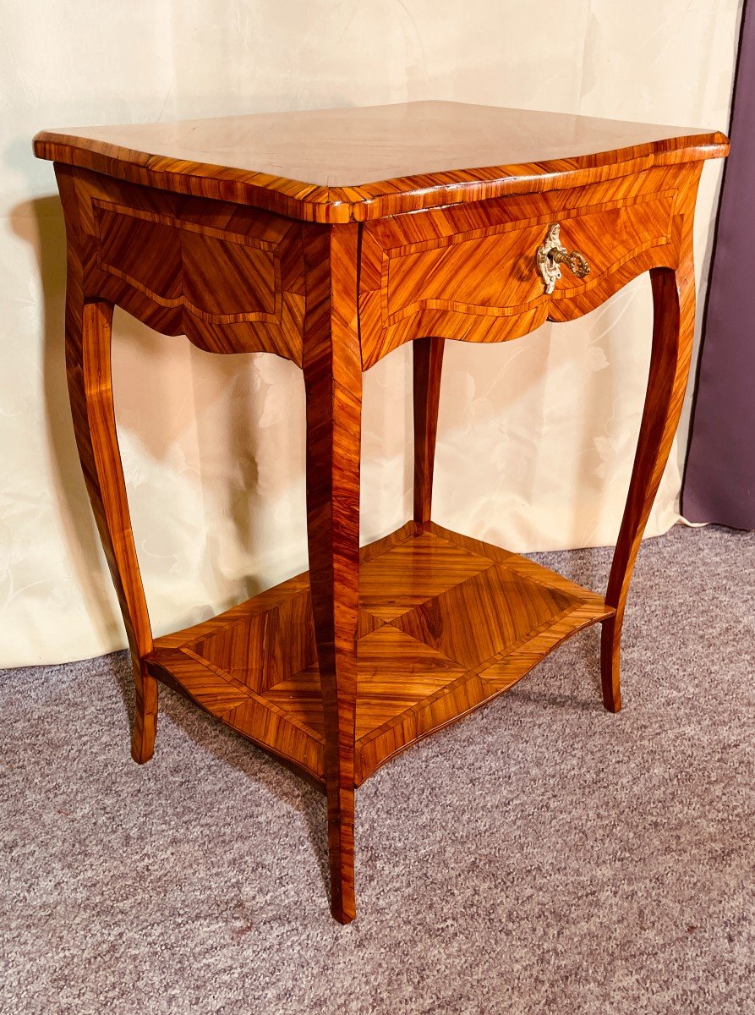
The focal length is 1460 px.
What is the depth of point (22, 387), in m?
1.785
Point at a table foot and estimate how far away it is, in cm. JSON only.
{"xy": [341, 853], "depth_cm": 151.9}
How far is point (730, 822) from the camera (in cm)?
168.8
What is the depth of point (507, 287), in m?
1.421
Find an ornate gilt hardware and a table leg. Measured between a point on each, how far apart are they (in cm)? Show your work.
Ornate gilt hardware: pixel (557, 258), depth ≈ 144.0 cm
Table leg: pixel (334, 519), depth ≈ 134.2 cm
Offset in the image plane ≈ 33.6 cm
Depth offset = 144.0 − 134.2 = 9.8 cm
Total distance = √(offset in the image plane² + depth offset²) = √(33.6² + 9.8²) = 35.0 cm
